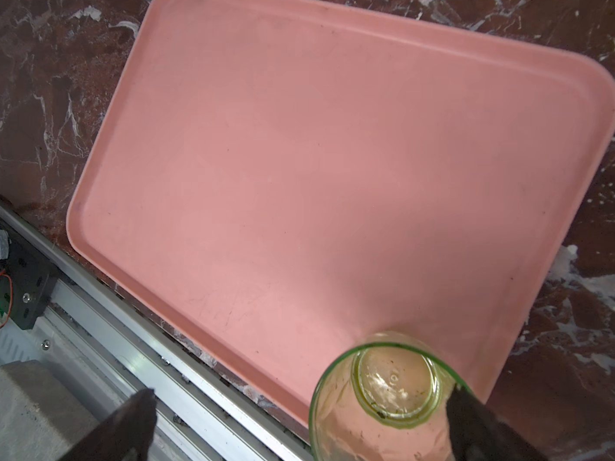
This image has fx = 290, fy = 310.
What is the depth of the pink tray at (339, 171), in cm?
23.9
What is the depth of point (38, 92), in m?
0.36
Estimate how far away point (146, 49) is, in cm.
29.8
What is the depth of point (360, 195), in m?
0.22
